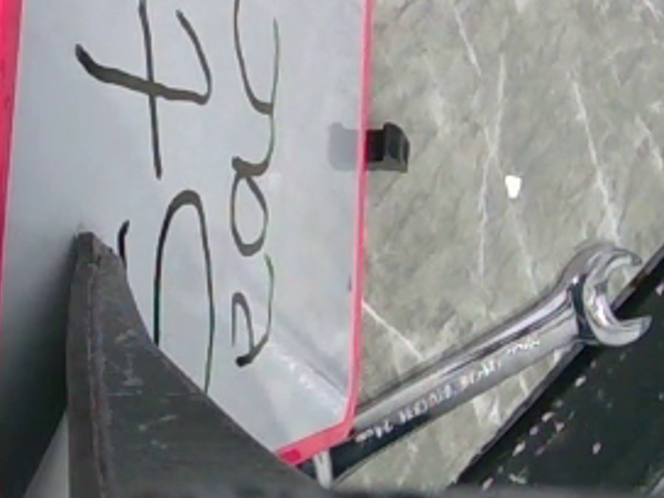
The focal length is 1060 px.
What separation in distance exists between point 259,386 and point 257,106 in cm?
6.5

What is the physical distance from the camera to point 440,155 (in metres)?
0.464

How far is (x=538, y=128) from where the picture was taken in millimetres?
491

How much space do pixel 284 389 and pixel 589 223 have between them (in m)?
0.261

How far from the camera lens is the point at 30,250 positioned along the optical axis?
0.123 m

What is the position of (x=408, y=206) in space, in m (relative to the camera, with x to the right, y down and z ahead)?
(0.029, -0.018, 0.455)

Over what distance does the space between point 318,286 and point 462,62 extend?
185mm

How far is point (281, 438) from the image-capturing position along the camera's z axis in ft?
0.900

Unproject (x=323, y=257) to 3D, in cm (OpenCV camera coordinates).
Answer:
(-0.4, 0.2, 32.5)

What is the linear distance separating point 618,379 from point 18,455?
424mm

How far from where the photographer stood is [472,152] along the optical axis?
1.549ft

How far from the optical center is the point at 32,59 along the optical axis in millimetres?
122

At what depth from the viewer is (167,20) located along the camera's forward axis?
17.3 cm

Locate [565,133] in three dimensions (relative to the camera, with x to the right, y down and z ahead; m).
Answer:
(0.098, -0.052, 0.499)

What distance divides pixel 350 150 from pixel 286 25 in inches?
3.86

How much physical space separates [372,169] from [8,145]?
329 mm

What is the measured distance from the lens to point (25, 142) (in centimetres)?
12.1

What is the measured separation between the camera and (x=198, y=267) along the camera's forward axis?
20.1cm
